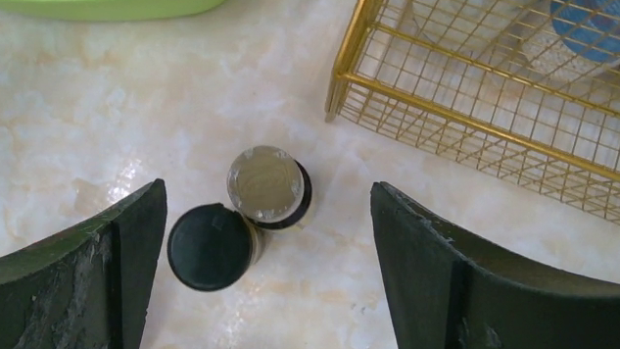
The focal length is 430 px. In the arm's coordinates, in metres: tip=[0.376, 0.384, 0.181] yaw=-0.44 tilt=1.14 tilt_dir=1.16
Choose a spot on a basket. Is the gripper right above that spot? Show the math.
Basket: pixel (580, 137)
Spot straight below the gripper: (270, 194)
Offset right in the image ≈ 0.209 m
Offset up in the image ≈ 0.056 m
Image right, in the arm's axes = (cos(yaw), sin(yaw)) = (cos(-0.44), sin(-0.44)) = (0.905, -0.426)
Image up, in the arm's axes = (-sin(yaw), cos(yaw)) = (0.426, 0.905)
Move = offset right × image right + offset up × image up = 0.209 × (0.905, -0.426) + 0.056 × (0.426, 0.905) = (0.213, -0.038) m
New position = tip + move = (0.376, 0.384) + (0.213, -0.038) = (0.589, 0.346) m
Distance to move = √(0.213² + (-0.038)²) = 0.216 m
Lined up (within 0.02 m)? 0.216 ≥ 0.02, so no
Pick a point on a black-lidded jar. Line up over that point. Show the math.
Black-lidded jar: pixel (214, 243)
Spot straight below the gripper: (270, 194)
Offset right in the image ≈ -0.031 m
Offset up in the image ≈ -0.017 m
Image right, in the arm's axes = (cos(yaw), sin(yaw)) = (cos(-0.44), sin(-0.44)) = (0.905, -0.426)
Image up, in the arm's axes = (-sin(yaw), cos(yaw)) = (0.426, 0.905)
Move = offset right × image right + offset up × image up = -0.031 × (0.905, -0.426) + (-0.017) × (0.426, 0.905) = (-0.035, -0.002) m
New position = tip + move = (0.376, 0.384) + (-0.035, -0.002) = (0.341, 0.382) m
Distance to move = √((-0.035)² + (-0.002)²) = 0.035 m
Already lined up (within 0.02 m)? 0.035 ≥ 0.02, so no
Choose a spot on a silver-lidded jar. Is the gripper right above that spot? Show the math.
Silver-lidded jar: pixel (268, 179)
Spot straight below the gripper: (270, 194)
Offset right in the image ≈ 0.000 m
Offset up in the image ≈ 0.005 m
Image right, in the arm's axes = (cos(yaw), sin(yaw)) = (cos(-0.44), sin(-0.44)) = (0.905, -0.426)
Image up, in the arm's axes = (-sin(yaw), cos(yaw)) = (0.426, 0.905)
Move = offset right × image right + offset up × image up = 0.000 × (0.905, -0.426) + 0.005 × (0.426, 0.905) = (0.002, 0.005) m
New position = tip + move = (0.376, 0.384) + (0.002, 0.005) = (0.378, 0.389) m
Distance to move = √(0.002² + 0.005²) = 0.005 m
Lined up (within 0.02 m)? 0.005 < 0.02, so yes
